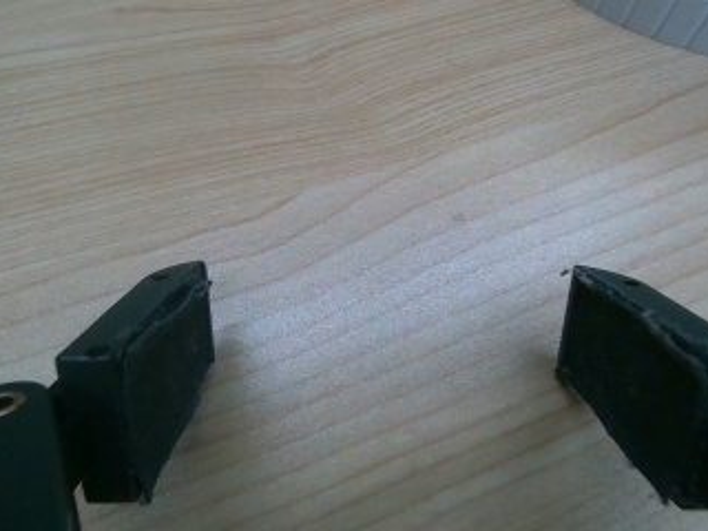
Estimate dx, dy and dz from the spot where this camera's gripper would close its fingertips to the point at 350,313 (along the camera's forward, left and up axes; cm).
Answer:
(0.2, 0.7, -0.4)

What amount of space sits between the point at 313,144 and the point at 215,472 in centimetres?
8.9

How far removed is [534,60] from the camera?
159 millimetres

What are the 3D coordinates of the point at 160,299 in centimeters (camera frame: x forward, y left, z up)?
(7.6, 3.1, -0.5)

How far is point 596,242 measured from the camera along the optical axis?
127 millimetres

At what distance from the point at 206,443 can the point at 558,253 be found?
0.317ft

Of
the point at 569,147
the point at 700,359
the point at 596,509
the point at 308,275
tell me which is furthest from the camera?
the point at 569,147

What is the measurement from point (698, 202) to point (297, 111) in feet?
0.382

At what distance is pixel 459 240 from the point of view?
12.6 cm

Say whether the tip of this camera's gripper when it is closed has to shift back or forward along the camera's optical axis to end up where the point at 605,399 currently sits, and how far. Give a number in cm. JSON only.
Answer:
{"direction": "back", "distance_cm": 3.4}

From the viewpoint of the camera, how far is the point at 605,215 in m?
0.131

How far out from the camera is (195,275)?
0.087 metres

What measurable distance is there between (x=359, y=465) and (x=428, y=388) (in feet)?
0.074

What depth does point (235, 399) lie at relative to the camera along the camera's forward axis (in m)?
0.105

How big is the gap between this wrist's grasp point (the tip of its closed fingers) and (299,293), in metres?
0.020

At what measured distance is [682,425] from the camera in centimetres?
6.3

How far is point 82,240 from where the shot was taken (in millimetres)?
122

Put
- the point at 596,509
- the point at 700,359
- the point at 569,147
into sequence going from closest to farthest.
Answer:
the point at 700,359 < the point at 596,509 < the point at 569,147

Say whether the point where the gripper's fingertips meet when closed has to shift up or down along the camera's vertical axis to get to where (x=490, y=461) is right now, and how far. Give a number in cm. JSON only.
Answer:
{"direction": "down", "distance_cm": 3.4}

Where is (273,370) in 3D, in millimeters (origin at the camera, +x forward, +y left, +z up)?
(108, 18, -24)

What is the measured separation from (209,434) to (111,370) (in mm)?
47

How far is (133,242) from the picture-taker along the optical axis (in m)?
0.122

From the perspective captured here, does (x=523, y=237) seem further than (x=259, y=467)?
Yes

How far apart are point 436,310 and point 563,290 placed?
0.107 feet

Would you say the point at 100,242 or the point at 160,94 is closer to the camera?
the point at 100,242

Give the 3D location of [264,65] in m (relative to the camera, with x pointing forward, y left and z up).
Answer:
(0.154, 0.029, 0.065)
